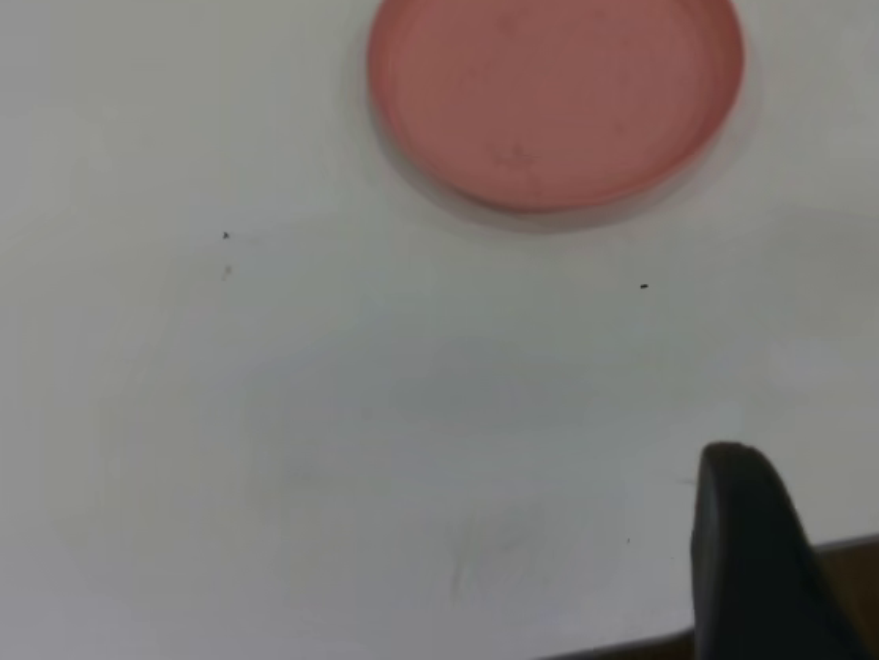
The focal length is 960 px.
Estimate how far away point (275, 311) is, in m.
0.47
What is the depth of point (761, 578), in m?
0.09
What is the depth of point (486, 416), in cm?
44.1
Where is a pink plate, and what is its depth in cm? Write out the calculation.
Location: (557, 52)
Endpoints: (368, 60), (742, 60)
Span in pixels = 742 - 368 = 374 px
Real span ≈ 19.6 cm
Depth = focal length × real span / span in pixels = 960 × 19.6 / 374 = 50.3 cm
